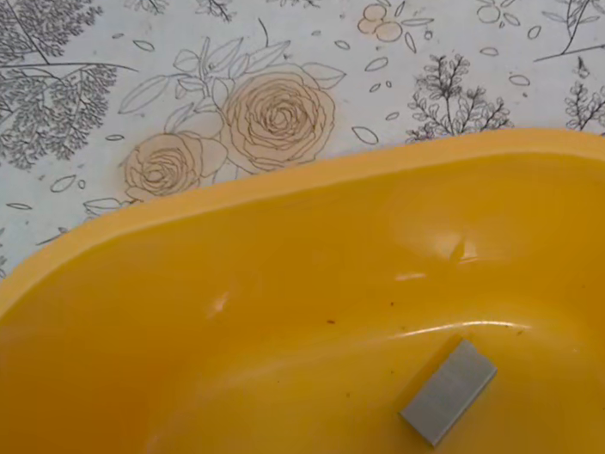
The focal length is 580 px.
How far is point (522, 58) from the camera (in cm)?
20.3
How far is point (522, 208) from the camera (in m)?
0.128
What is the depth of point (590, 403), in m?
0.158
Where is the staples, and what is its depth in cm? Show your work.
Location: (449, 390)
Endpoints: (416, 431), (481, 354)
Span in the image = sqrt((481 - 416)**2 + (431 - 354)**2) = 101 px
Real span ~ 2.6 cm
Distance = focal length * real span / span in the image = 580 * 2.6 / 101 = 14.9 cm
